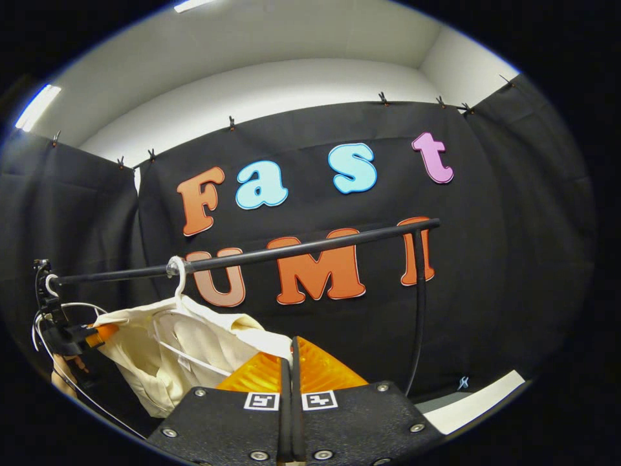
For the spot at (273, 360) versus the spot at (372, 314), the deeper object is the spot at (372, 314).
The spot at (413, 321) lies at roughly 812 mm from the camera.
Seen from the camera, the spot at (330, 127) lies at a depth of 866 mm.
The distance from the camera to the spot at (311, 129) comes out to 876 mm.
